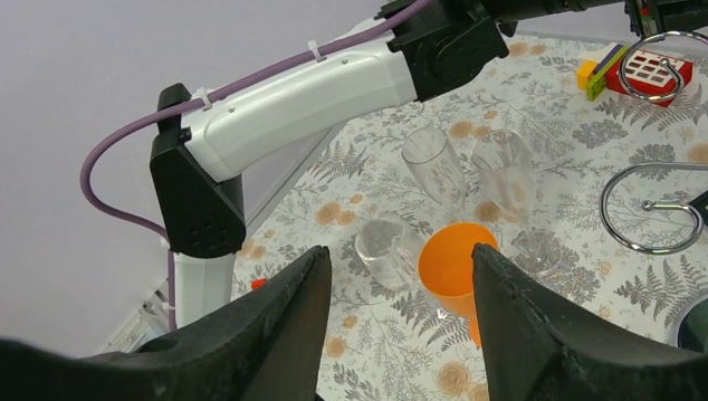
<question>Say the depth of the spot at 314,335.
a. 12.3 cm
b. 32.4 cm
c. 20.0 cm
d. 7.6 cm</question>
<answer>a.</answer>
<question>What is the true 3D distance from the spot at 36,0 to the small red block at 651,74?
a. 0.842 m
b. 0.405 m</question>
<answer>a.</answer>
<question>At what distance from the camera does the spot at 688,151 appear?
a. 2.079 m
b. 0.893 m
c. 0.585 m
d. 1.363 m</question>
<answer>c.</answer>
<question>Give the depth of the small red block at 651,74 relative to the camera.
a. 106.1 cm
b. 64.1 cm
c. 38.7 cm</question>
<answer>b.</answer>
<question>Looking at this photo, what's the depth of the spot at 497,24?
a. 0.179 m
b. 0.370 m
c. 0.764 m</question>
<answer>b.</answer>
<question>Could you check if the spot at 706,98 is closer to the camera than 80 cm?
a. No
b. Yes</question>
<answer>b.</answer>
